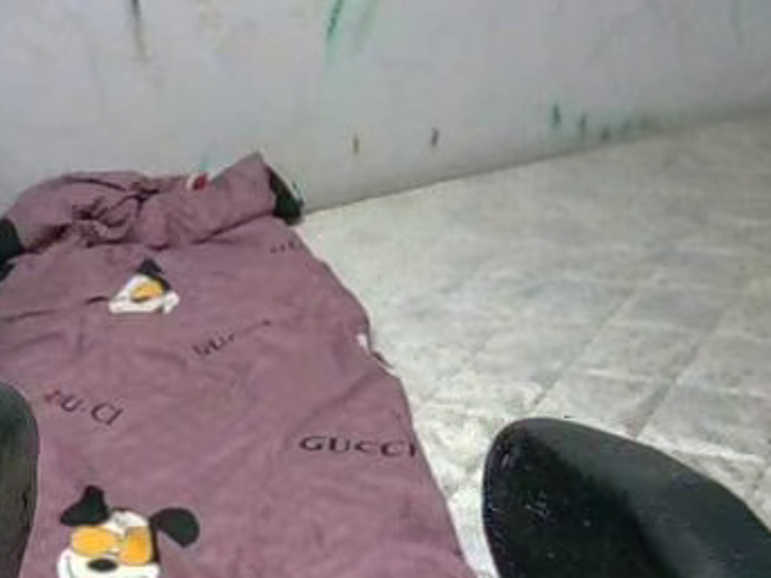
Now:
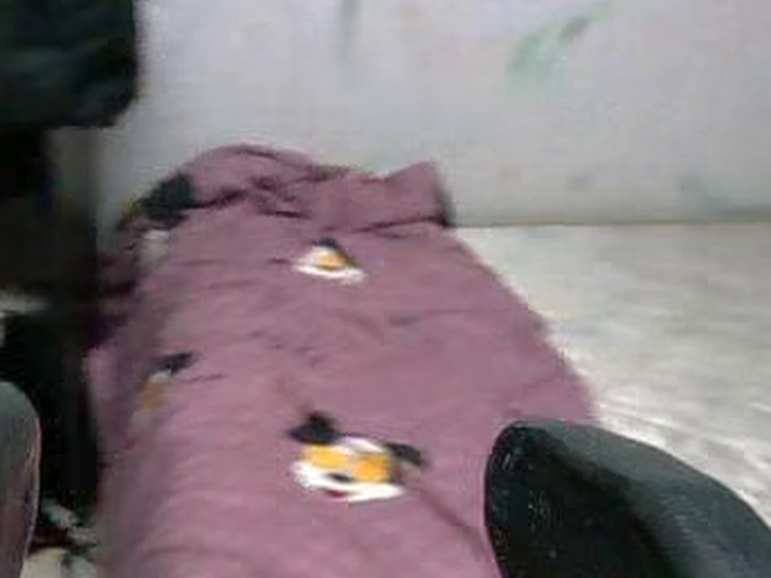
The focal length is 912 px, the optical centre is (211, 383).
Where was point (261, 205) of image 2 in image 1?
[85, 238]
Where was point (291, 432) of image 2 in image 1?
[62, 515]
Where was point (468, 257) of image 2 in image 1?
[301, 252]
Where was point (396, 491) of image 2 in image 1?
[154, 573]
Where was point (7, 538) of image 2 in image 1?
on the gripper
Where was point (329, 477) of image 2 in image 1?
[91, 567]
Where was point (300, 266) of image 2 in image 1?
[114, 302]
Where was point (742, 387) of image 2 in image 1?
[580, 352]
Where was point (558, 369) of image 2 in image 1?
[370, 375]
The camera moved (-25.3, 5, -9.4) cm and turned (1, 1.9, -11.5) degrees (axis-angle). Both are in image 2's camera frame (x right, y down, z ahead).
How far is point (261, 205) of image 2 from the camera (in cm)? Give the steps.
Same point in image 1: (85, 238)
Lens distortion: small
Corrected for the turn = (85, 238) rotated by (-1, -1.9, 11.5) degrees = (85, 228)
Shift in x = 85 - 261 = -176 px
Pixels from centre = 85 - 211 = -126 px
Depth = (focal length · move right - pixels from centre · move ahead) / shift = (912 · (-25.3) - (-126) · (-9.4)) / (-176) = (-23073.6 - 1184.4) / (-176) = -24258 / (-176) = 137.8 cm
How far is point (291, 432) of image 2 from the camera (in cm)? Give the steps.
Same point in image 1: (62, 515)
Lens distortion: small
Corrected for the turn = (62, 515) rotated by (-1, -1.9, 11.5) degrees = (5, 496)
Shift in x = 5 - 291 = -286 px
Pixels from centre = 5 - 211 = -206 px
Depth = (focal length · move right - pixels from centre · move ahead) / shift = (912 · (-25.3) - (-206) · (-9.4)) / (-286) = (-23073.6 - 1936.4) / (-286) = -25010 / (-286) = 87.4 cm
